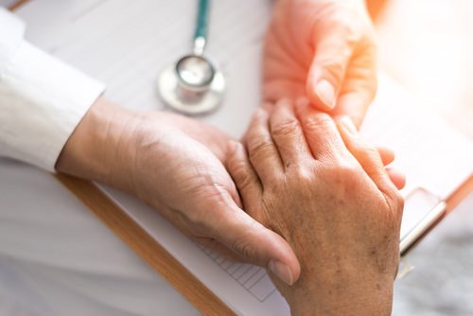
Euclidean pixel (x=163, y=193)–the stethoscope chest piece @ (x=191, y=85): 3.7 in
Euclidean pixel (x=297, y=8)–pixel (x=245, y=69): 2.2 in
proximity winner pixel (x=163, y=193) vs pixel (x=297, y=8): pixel (x=163, y=193)
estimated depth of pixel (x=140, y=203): 23.1 in
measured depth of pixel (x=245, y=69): 26.0 in
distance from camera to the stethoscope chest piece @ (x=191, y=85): 24.8 in
